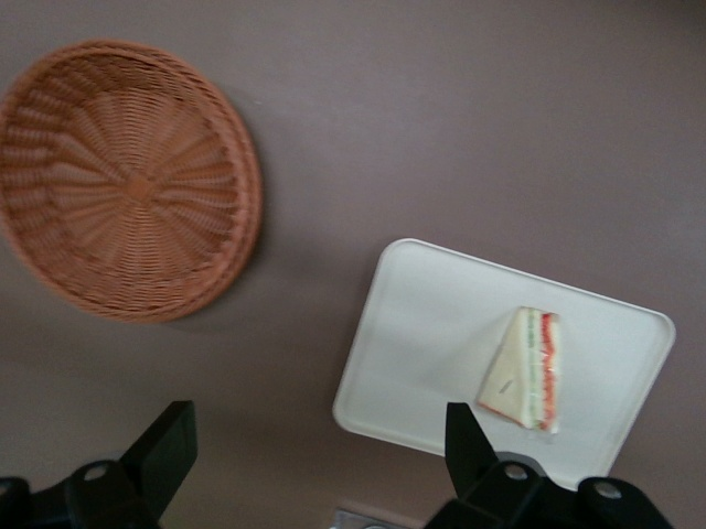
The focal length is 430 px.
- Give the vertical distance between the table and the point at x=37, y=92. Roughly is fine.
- Roughly 4 cm
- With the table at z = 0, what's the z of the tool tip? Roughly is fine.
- Roughly 36 cm
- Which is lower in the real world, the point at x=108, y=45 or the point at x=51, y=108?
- The point at x=51, y=108
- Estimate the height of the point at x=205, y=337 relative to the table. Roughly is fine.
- Roughly 0 cm
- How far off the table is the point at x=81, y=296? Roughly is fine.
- Roughly 4 cm
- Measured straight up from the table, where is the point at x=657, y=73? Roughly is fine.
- Roughly 0 cm
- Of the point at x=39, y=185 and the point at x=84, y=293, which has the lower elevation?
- The point at x=39, y=185
